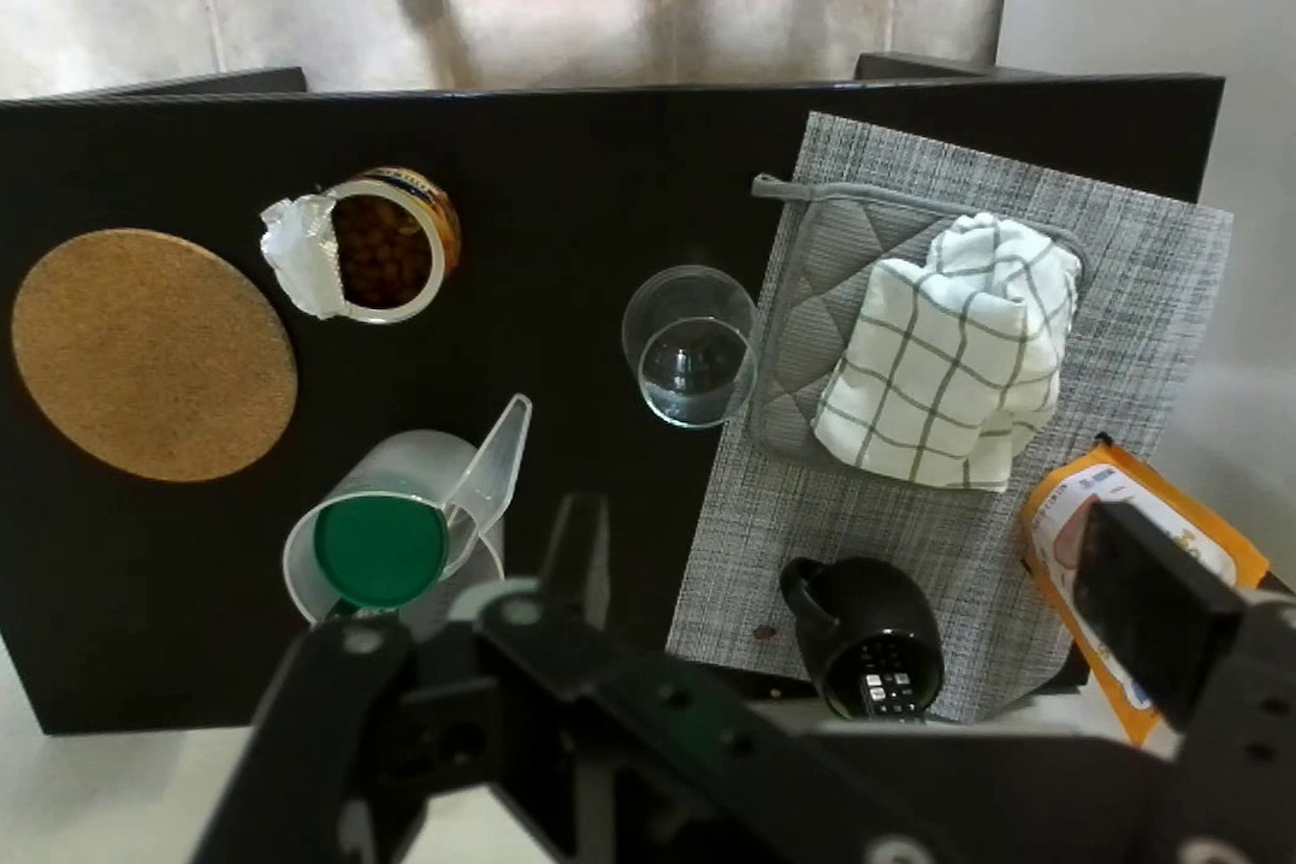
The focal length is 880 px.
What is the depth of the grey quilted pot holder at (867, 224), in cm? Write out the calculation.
Real size: about 20.5 cm
Edges: (809, 464), (869, 185)
Apparent size = sqrt((869 - 809)^2 + (464 - 185)^2) = 285 px
Depth = focal length * real size / apparent size = 880 * 20.5 / 285 = 63.3 cm
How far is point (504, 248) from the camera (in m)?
0.591
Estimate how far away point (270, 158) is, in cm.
56.2
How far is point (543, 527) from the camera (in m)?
0.688
